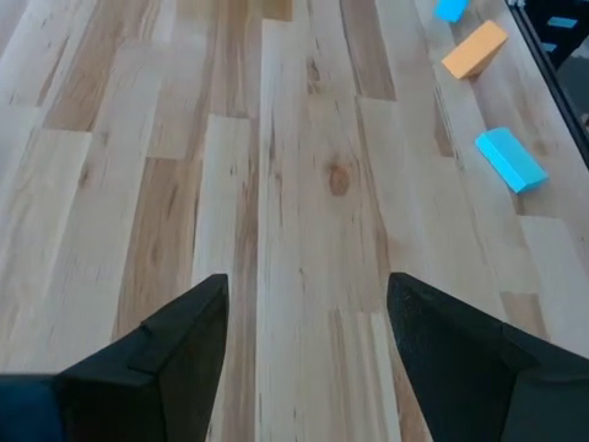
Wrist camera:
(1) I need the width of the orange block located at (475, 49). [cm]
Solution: 3.4
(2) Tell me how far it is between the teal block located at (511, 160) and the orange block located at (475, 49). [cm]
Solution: 13.7
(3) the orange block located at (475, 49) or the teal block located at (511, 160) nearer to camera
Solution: teal block
